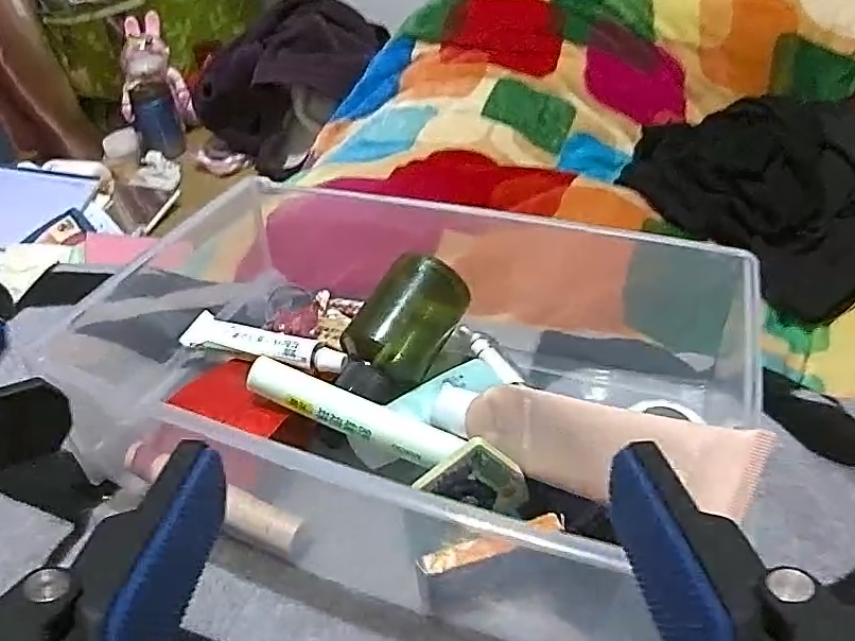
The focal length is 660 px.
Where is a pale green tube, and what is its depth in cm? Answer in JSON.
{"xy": [362, 421], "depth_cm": 24.8}
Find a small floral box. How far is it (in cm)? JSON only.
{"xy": [474, 470], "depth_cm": 21.5}
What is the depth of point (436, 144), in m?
0.667
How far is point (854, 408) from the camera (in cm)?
26.5
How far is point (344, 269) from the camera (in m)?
0.341
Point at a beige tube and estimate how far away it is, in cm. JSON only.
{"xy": [594, 438], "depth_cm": 19.4}
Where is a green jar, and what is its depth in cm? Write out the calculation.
Location: (411, 315)
Endpoints: (367, 379), (447, 264)
Apparent span = √((447 − 367)² + (379 − 264)²) = 140 px
Real span ≈ 6.2 cm
Depth = focal length × real span / apparent span = 660 × 6.2 / 140 = 29.2 cm
